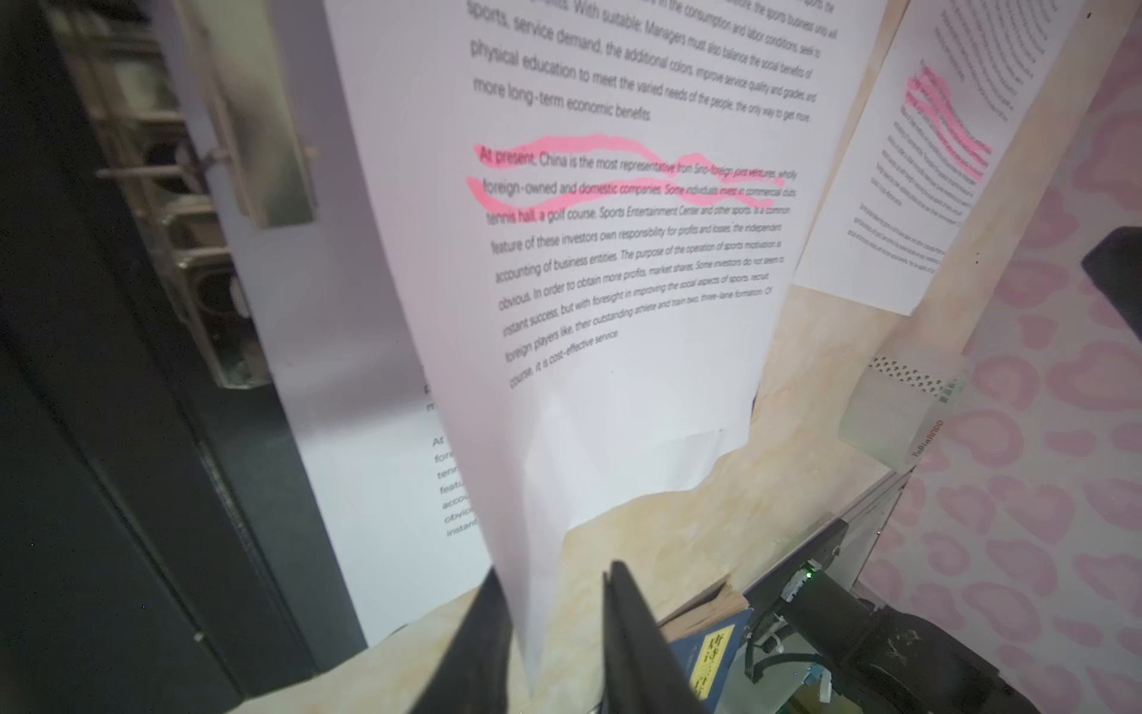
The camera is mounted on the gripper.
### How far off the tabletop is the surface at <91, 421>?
Roughly 0.0 cm.

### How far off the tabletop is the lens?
Roughly 10.5 cm.

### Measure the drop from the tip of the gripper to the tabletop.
Roughly 5.6 cm.

